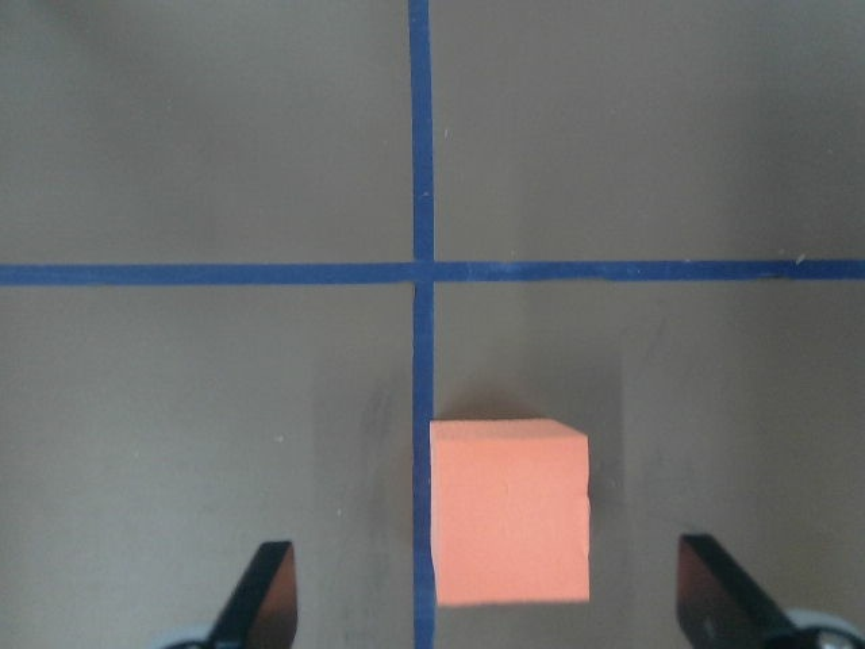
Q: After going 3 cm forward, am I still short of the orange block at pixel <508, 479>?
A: yes
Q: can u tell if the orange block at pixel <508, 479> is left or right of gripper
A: Confirmed: right.
